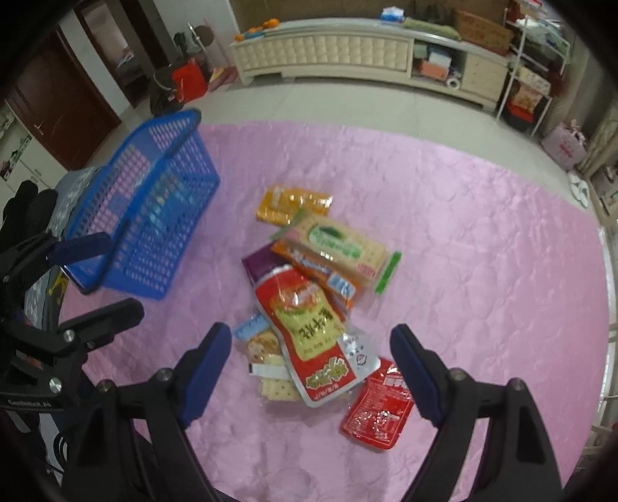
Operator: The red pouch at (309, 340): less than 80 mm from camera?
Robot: no
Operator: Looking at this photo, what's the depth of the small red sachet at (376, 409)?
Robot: about 180 mm
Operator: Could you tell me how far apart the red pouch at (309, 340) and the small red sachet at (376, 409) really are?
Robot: about 92 mm
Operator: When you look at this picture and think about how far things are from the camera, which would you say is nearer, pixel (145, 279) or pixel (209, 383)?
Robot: pixel (209, 383)
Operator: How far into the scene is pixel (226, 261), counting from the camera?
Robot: about 263 mm
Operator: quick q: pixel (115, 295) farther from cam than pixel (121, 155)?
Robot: yes
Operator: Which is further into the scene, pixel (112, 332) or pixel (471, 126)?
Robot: pixel (471, 126)
